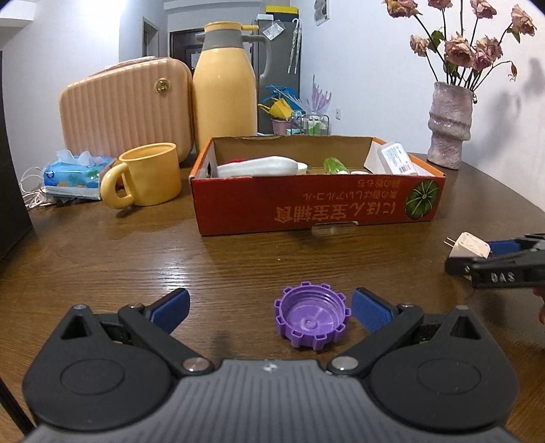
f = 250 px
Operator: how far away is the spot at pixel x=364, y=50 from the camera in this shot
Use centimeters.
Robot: 124.0
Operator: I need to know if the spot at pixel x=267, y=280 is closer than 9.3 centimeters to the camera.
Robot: no
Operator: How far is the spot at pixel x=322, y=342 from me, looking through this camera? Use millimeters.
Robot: 153
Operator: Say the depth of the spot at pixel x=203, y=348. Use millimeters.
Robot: 164
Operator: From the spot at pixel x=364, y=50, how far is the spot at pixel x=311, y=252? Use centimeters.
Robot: 159.6
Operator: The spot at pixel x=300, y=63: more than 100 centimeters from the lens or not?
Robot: yes
